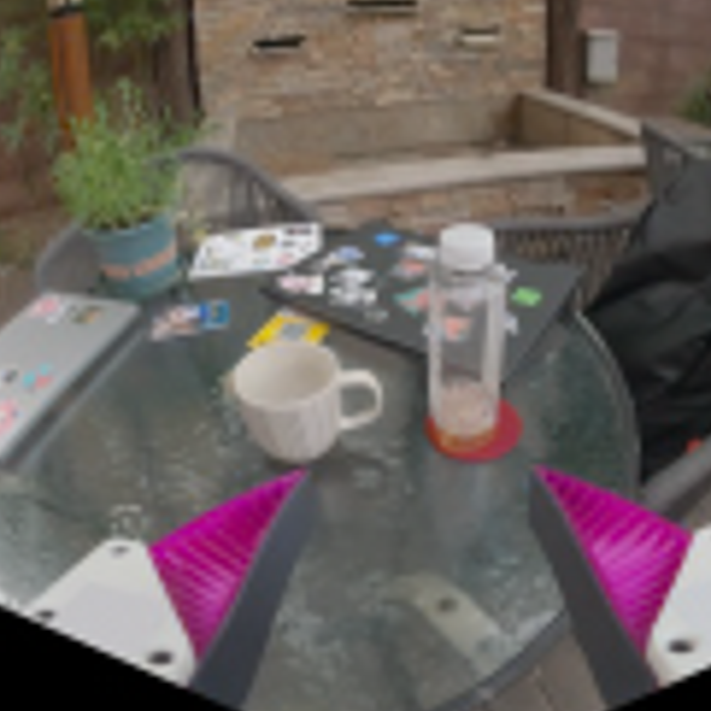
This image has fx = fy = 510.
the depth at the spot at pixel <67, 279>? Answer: 0.985 m
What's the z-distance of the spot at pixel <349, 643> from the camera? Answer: 0.314 m
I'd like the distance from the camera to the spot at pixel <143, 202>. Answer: 0.717 m
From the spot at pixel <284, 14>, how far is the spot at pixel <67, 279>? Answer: 2.761 m
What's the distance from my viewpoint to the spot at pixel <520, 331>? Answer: 0.529 m
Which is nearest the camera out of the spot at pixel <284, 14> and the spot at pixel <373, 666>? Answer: The spot at pixel <373, 666>
